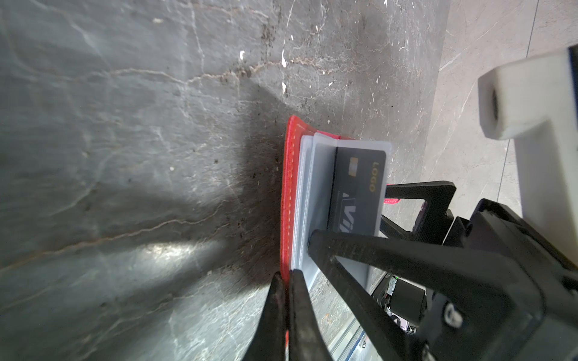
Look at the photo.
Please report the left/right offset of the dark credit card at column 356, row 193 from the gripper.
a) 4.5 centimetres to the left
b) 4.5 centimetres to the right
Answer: b)
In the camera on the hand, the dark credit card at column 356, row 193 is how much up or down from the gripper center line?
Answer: 1.8 centimetres up
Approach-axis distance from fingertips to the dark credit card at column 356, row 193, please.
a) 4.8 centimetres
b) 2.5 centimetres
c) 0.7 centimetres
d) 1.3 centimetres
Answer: a)
